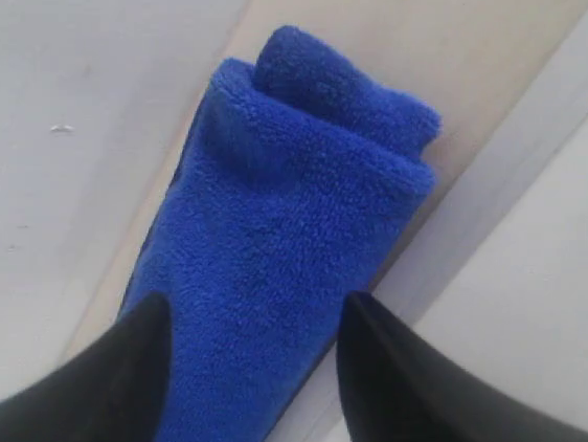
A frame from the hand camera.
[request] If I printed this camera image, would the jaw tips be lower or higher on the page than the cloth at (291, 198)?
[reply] Lower
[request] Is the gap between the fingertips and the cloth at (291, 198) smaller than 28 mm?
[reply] No
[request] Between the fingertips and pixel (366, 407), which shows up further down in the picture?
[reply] Pixel (366, 407)
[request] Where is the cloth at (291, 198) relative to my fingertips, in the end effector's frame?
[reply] Right by 8 mm, then up by 27 mm, then forward by 33 mm
